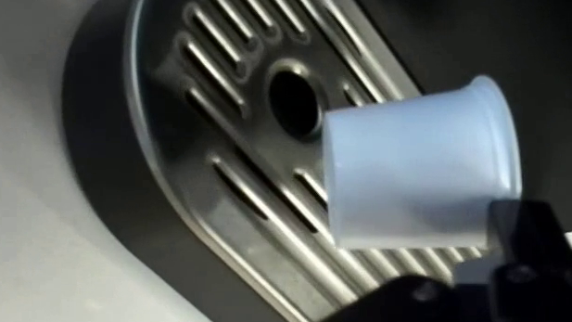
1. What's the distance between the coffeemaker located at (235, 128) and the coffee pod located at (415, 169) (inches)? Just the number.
2.4
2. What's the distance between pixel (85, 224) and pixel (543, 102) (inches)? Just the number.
6.8
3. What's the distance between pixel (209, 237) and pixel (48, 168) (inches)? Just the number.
2.1
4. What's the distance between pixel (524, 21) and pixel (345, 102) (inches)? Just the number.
2.8
